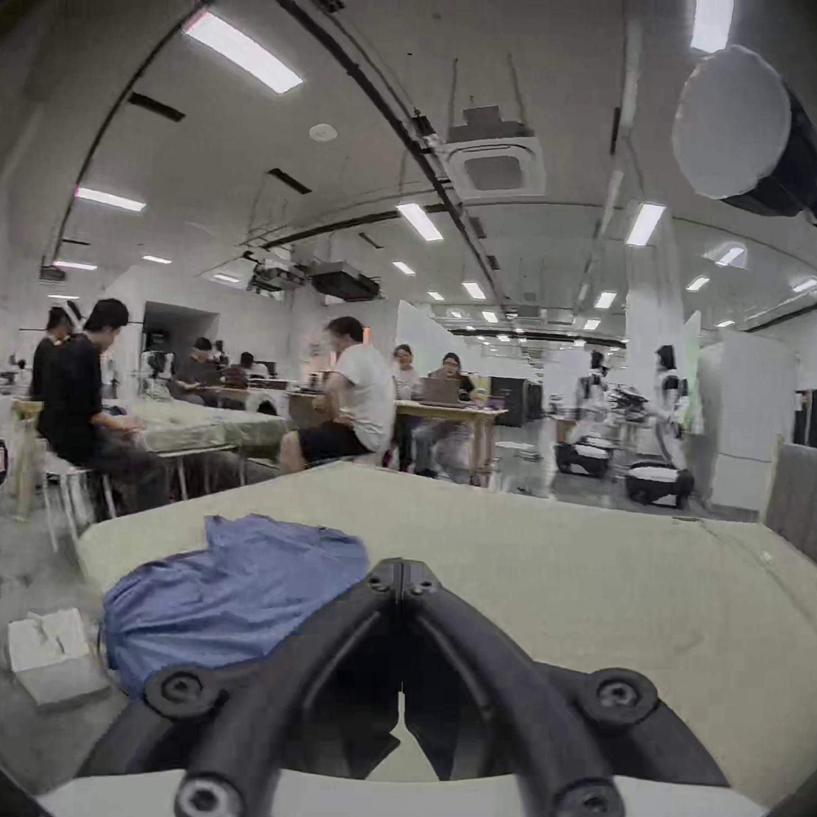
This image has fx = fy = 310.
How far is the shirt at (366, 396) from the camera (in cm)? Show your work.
Physical size: about 62.7 cm
Edge pixels: (359, 344), (375, 450)
Size in pixels = sqrt((375 - 359)^2 + (450 - 344)^2) = 107 px
Distance from the camera = focal length * physical size / size in pixels = 310 * 62.7 / 107 = 181.7 cm
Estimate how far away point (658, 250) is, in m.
4.102
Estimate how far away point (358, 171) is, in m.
4.691
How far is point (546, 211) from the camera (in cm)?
520.0
